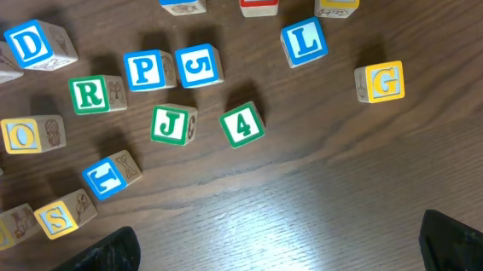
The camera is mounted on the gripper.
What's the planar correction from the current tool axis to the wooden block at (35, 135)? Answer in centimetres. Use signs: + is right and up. (-19.9, -2.0)
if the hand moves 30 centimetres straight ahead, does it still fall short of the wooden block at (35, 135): no
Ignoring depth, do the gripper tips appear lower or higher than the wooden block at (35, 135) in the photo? lower
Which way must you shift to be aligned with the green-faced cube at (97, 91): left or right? left
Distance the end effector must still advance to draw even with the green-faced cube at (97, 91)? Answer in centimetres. 14.8
